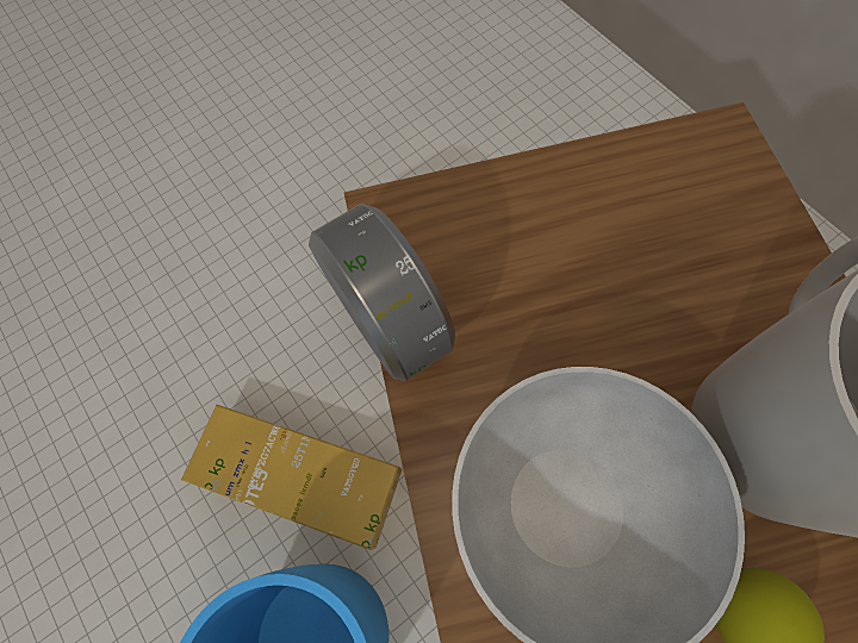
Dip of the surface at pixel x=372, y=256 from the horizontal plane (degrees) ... 3°
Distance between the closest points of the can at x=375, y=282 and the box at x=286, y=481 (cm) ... 4.0 cm
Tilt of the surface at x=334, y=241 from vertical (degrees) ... 68°
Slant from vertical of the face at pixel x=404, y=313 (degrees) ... 50°
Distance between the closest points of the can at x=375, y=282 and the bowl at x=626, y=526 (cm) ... 3.3 cm
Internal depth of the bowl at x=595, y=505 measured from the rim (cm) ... 5.3 cm
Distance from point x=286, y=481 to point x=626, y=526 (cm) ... 16.6 cm
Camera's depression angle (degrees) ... 70°
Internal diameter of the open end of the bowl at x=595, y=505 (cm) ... 10.9 cm
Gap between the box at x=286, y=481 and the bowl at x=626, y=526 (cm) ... 3.3 cm
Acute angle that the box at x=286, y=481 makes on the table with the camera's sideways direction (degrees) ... 18°
